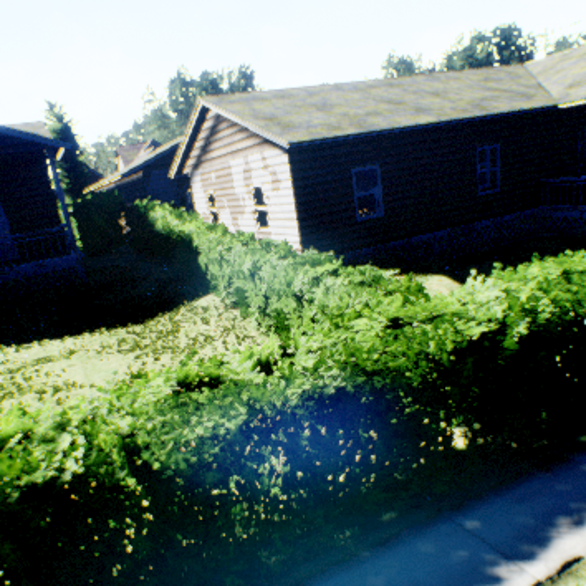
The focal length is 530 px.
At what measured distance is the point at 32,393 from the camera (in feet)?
31.0

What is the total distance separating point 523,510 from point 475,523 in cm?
53

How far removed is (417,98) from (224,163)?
7.21 metres

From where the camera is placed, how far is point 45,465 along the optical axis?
3851 mm

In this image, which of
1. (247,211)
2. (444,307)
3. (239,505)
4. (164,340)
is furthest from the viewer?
(247,211)

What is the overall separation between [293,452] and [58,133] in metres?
54.9

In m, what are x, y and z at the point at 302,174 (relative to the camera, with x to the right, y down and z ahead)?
(0.23, -3.40, 15.99)

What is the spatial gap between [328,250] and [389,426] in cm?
1181

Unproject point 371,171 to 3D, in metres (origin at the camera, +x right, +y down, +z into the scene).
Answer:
(4.07, -6.26, 28.83)

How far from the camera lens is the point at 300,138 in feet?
47.9

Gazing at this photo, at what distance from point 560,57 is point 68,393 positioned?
78.0 ft

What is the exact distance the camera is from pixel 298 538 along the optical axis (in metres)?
5.43

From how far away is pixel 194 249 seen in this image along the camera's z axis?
16.5m

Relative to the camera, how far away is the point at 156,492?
4.14 metres

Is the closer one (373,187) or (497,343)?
(497,343)

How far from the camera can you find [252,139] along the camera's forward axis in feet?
57.8

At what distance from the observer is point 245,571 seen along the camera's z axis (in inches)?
199

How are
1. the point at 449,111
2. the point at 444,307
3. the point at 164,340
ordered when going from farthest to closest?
the point at 449,111, the point at 164,340, the point at 444,307

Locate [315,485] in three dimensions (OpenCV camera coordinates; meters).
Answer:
(0.20, 1.81, 4.80)

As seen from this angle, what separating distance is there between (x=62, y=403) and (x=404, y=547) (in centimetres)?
624

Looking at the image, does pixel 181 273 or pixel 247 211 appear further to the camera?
pixel 247 211

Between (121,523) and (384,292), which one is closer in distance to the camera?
(121,523)

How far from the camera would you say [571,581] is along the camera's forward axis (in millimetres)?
4319
